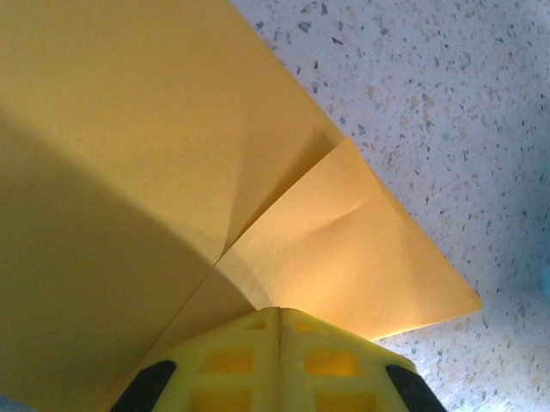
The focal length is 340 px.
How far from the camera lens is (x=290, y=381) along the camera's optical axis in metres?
0.058

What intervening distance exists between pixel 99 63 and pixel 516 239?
16.9cm

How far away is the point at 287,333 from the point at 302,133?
55mm

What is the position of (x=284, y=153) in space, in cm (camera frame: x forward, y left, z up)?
(9.5, -0.3, 1.5)

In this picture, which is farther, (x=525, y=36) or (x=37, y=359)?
(x=525, y=36)

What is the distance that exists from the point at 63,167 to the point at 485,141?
0.149 m

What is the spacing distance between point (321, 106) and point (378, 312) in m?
0.070

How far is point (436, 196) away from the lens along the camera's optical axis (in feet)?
0.407

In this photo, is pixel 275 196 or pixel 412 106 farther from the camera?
pixel 412 106

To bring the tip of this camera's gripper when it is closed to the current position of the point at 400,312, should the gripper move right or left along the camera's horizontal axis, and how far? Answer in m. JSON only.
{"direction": "right", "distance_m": 0.042}

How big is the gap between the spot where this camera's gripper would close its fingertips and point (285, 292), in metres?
0.010

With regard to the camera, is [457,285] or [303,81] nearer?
[303,81]

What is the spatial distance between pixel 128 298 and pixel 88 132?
0.039m

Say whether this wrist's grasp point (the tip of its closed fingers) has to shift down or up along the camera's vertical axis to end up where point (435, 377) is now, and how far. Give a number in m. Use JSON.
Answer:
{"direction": "down", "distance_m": 0.030}

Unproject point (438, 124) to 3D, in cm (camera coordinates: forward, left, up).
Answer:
(12.5, -6.2, 3.1)

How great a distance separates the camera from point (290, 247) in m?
0.095

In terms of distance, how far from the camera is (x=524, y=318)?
14.8 centimetres

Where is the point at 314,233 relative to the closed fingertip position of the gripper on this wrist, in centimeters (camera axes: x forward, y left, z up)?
(0.6, -1.0, 2.6)

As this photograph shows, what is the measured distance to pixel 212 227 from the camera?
0.087 meters

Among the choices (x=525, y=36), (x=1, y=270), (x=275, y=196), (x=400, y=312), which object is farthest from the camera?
(x=525, y=36)

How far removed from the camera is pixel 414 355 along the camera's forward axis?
4.69 inches

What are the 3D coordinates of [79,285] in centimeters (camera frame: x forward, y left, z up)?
(7.3, 4.3, -1.8)

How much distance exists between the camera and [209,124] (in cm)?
8.6

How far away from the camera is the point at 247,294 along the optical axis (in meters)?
0.090

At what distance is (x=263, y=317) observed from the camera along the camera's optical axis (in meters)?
0.083

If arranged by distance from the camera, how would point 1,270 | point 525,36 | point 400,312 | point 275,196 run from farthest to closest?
point 525,36 → point 400,312 → point 275,196 → point 1,270
